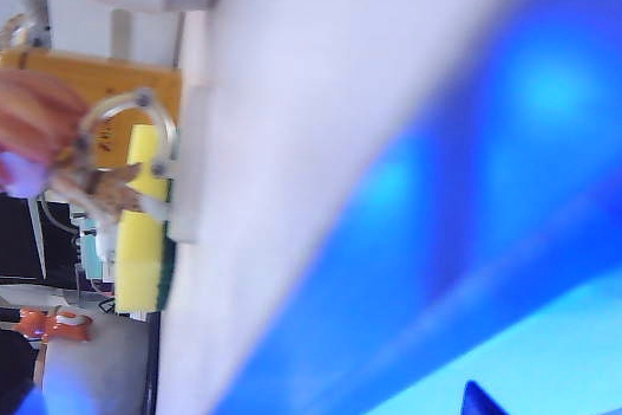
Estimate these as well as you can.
**Question:** In 3D, how far are the fingertips from the white cup?
**Answer:** Looks like 0.366 m.

